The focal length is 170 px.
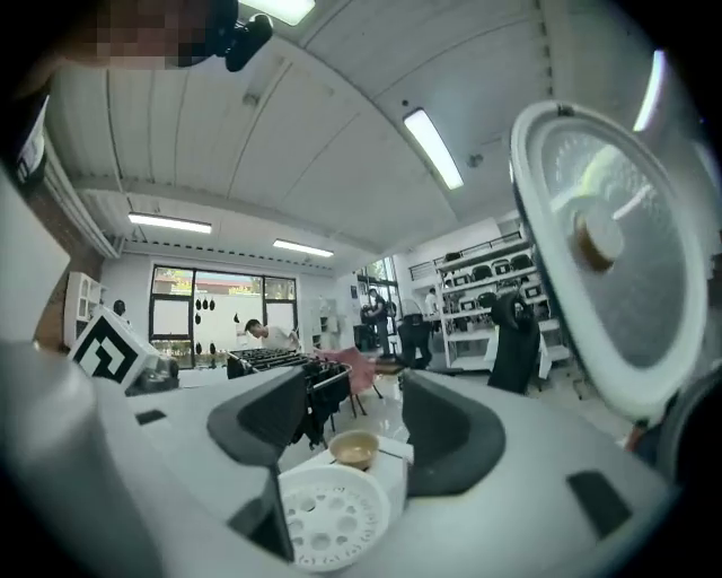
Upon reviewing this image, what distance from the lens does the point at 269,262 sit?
12.871 feet

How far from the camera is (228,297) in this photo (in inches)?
132.99

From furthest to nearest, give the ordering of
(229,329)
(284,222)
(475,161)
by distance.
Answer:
(229,329) → (284,222) → (475,161)

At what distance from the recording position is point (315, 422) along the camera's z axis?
0.62m

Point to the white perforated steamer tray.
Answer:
(333, 514)

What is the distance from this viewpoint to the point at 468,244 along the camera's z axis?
13.587ft

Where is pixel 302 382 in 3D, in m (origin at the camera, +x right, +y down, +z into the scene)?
(-0.029, 0.057, 0.094)

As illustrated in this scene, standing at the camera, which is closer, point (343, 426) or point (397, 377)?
point (343, 426)

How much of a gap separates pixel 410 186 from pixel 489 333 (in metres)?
2.47

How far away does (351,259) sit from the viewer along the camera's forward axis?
4.58 metres

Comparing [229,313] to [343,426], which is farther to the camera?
[229,313]

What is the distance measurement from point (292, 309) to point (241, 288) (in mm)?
1386

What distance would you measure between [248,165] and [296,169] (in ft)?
1.78

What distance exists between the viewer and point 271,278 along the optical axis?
414.0 centimetres

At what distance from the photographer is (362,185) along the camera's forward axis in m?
2.08

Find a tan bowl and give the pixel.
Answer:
[353, 448]

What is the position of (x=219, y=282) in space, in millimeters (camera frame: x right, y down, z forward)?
(-2969, -125, 3290)

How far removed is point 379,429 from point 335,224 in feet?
9.97

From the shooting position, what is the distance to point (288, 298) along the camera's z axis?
4.35 m
